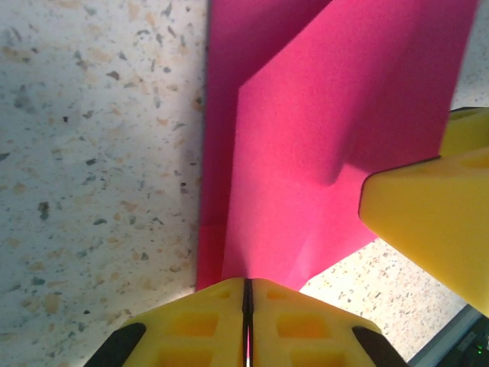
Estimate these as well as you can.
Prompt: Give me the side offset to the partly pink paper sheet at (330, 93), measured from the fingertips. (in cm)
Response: Probably 2.5 cm right.

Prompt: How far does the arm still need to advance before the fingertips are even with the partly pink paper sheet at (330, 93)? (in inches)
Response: Roughly 1.2 in ahead of the tips.

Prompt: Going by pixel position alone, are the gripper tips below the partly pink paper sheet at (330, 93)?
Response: Yes.

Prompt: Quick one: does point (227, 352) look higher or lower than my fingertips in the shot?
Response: In the shot, point (227, 352) appears lower than the fingertips.

